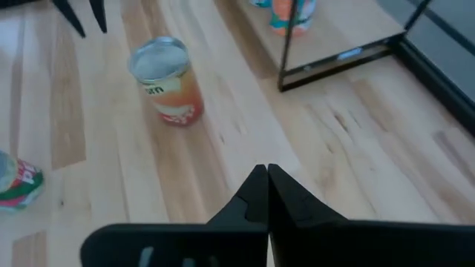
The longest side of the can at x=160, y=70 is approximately 11.4 centimeters.
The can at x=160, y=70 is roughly 6.0 centimeters across.
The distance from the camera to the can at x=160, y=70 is 27.1 centimeters.
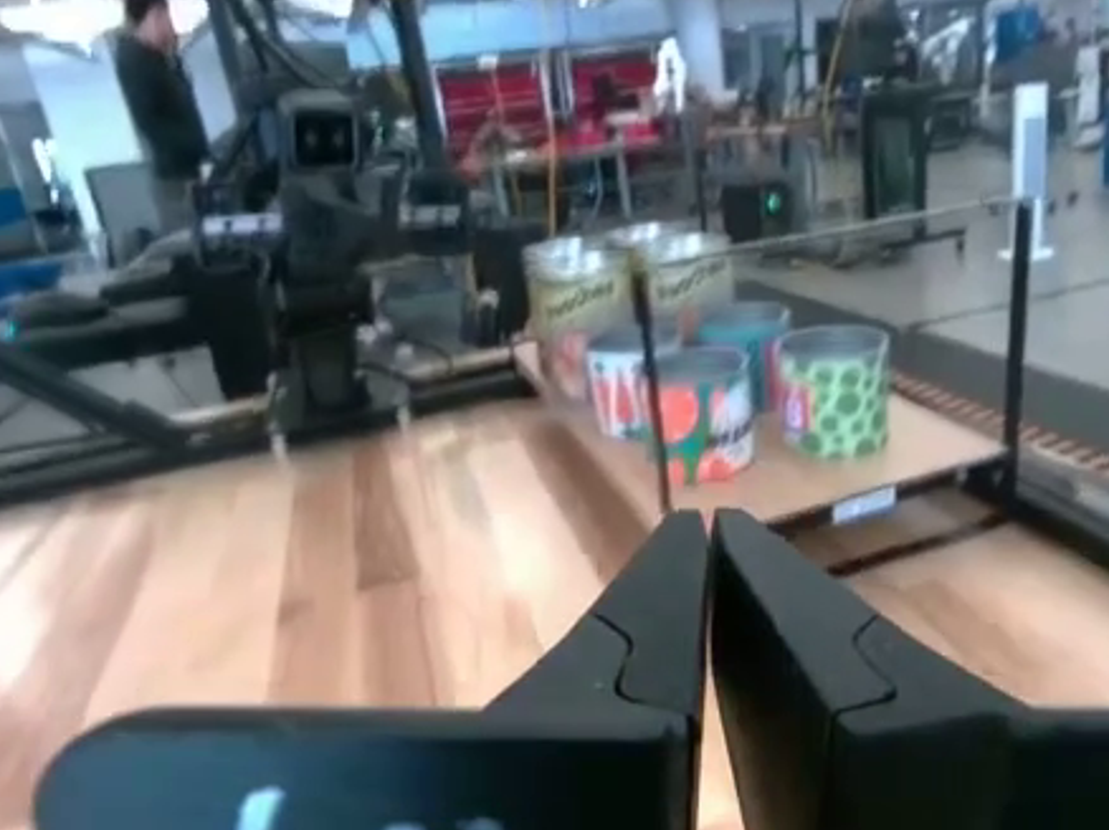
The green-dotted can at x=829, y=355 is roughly 5.8 centimeters across.
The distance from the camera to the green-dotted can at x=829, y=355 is 45.9 centimeters.
